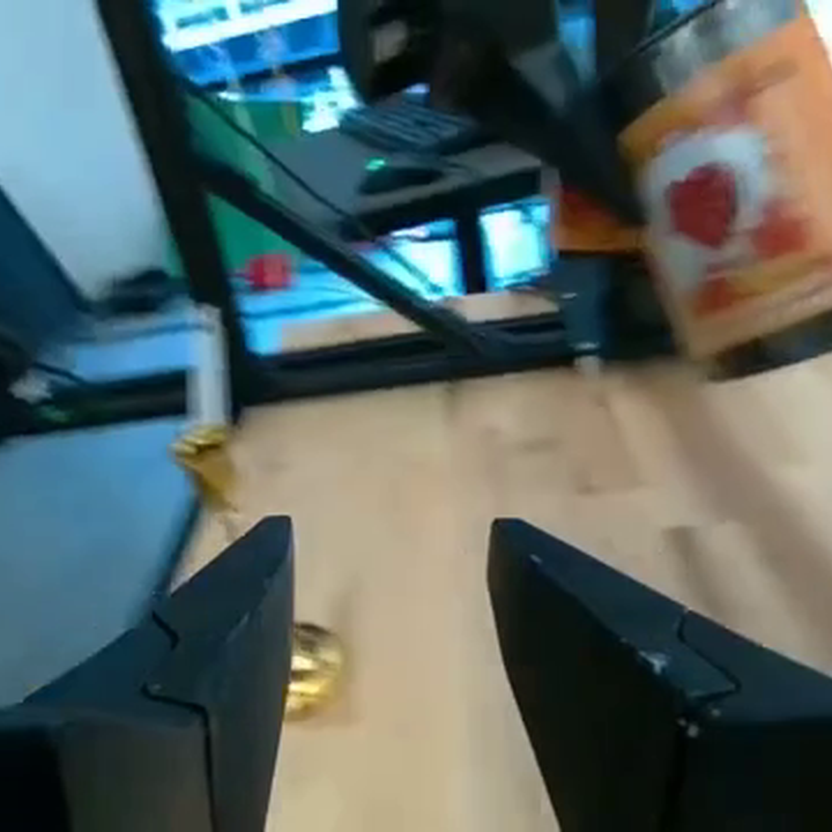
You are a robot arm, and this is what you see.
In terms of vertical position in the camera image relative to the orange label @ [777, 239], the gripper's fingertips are further down.
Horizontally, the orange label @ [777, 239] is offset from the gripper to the right.
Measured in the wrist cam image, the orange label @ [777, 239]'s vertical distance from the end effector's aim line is 3.2 cm up.
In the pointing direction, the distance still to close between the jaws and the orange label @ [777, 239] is 9.1 cm.
